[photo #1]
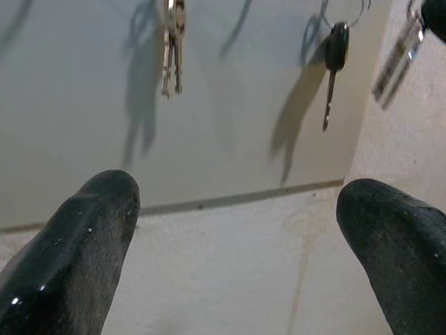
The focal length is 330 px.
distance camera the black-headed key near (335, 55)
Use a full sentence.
The range from the camera to the black-headed key near (335, 55) is 23.8 cm.
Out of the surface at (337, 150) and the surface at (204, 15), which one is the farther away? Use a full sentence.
Comparing the surface at (337, 150) with the surface at (204, 15), the object at greater depth is the surface at (337, 150).
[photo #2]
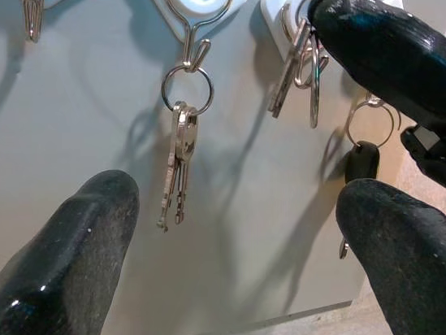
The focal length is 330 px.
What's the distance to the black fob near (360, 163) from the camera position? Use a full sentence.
From the lens, the black fob near (360, 163) is about 21.0 cm away.
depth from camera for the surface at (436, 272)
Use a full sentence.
In camera coordinates, the surface at (436, 272) has a depth of 6.3 cm.
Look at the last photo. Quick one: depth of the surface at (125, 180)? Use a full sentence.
The picture puts the surface at (125, 180) at a depth of 9.6 cm.
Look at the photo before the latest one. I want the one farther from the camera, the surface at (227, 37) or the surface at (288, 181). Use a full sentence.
Looking at the surface at (227, 37) and the surface at (288, 181), the one further back is the surface at (288, 181).
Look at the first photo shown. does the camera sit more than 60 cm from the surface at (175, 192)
no
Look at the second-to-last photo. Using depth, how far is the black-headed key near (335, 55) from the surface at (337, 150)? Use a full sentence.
As the crow flies, the black-headed key near (335, 55) to the surface at (337, 150) is 10.0 cm.
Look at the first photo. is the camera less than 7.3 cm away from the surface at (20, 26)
no
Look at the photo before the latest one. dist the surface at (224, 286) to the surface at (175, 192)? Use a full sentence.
A string stretched from the surface at (224, 286) to the surface at (175, 192) would measure 12.5 cm.
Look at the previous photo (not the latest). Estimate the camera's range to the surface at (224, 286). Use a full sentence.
From the lens, the surface at (224, 286) is about 32.9 cm away.
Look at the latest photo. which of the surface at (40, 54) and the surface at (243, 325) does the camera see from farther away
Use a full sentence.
Seen from the camera, of the surface at (40, 54) and the surface at (243, 325) the further one is the surface at (243, 325).
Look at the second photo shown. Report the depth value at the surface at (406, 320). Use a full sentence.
Seen from the camera, the surface at (406, 320) lies at a depth of 7.2 cm.
